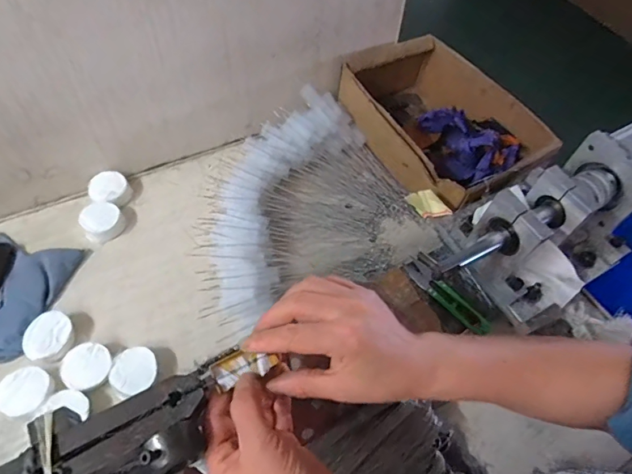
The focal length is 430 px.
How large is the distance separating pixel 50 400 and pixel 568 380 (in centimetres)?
46.3

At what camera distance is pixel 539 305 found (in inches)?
18.49

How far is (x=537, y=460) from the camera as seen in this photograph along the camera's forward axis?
45.8cm

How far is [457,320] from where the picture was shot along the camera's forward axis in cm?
48.8

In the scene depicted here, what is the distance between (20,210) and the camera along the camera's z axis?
56.3cm

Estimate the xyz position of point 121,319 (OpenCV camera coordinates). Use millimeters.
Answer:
(-227, 96, 504)

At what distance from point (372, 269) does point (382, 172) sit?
156mm

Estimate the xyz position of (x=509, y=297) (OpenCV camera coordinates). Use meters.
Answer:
(0.208, 0.065, 0.465)

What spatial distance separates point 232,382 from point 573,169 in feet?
1.450

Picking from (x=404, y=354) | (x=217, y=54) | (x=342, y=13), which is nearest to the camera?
(x=404, y=354)

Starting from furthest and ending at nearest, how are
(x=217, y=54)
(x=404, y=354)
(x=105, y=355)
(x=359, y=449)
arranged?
(x=217, y=54) > (x=105, y=355) > (x=359, y=449) > (x=404, y=354)

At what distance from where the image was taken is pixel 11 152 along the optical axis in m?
0.501

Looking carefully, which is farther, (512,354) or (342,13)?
(342,13)

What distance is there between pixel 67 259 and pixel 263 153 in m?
0.276

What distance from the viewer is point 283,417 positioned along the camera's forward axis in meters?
0.342

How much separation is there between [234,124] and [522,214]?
416mm

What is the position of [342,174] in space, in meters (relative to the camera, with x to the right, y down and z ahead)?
(0.037, -0.088, 0.617)

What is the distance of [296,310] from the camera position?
0.315m

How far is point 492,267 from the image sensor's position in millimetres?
468

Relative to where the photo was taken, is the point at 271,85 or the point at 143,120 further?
the point at 271,85

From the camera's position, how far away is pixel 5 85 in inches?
17.80

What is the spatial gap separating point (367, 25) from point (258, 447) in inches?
23.00

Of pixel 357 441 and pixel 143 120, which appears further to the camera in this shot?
pixel 143 120
